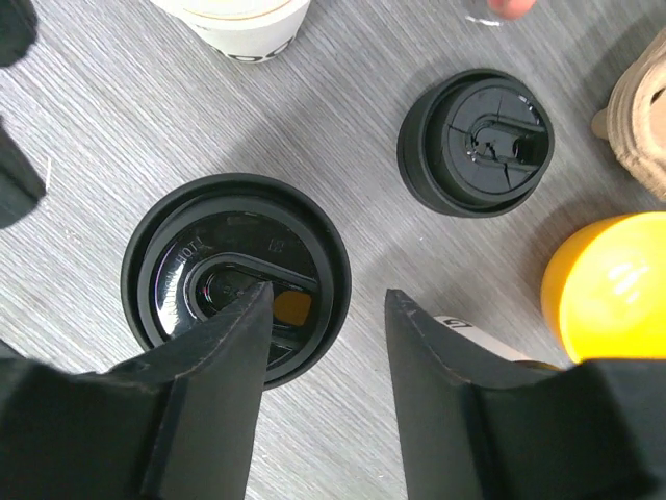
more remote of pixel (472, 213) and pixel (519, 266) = pixel (519, 266)
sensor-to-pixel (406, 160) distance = 10 inches
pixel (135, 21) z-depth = 9 inches
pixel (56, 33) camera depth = 9 inches
